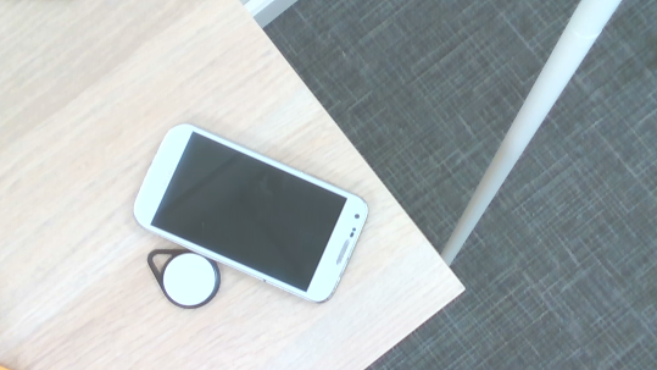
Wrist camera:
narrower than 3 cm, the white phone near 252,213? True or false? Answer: False.
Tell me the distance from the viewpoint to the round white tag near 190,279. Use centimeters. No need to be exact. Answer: 42 cm.
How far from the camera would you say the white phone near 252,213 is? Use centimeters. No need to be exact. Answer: 42 cm.
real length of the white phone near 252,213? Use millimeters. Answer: 126 mm.
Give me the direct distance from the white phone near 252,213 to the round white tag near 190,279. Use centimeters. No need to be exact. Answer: 5 cm.
